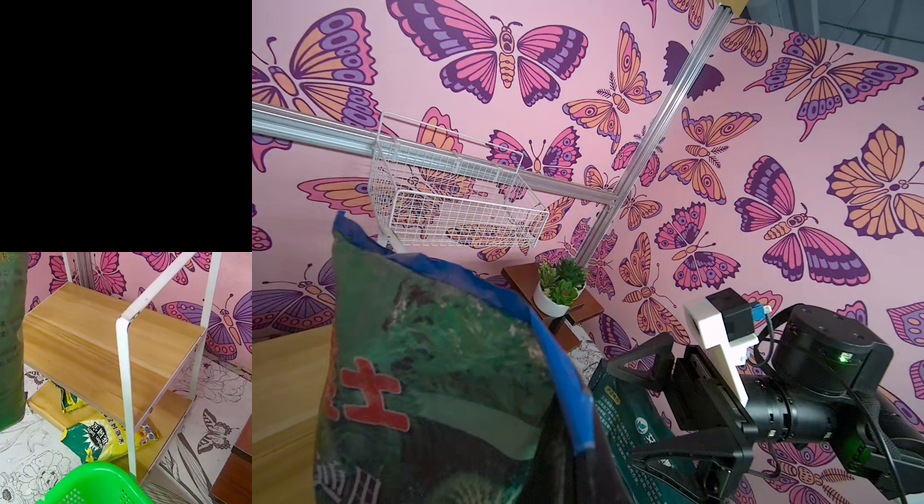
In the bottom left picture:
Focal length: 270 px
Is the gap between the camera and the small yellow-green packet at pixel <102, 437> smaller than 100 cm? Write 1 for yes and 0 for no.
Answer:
1
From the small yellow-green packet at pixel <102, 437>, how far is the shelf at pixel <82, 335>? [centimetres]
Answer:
17.0 cm.
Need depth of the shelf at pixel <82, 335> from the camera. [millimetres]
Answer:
432 mm.
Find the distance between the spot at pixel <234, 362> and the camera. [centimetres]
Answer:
67.7 cm.
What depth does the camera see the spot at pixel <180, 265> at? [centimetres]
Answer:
26.0 cm.
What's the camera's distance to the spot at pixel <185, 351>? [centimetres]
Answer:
39.8 cm.
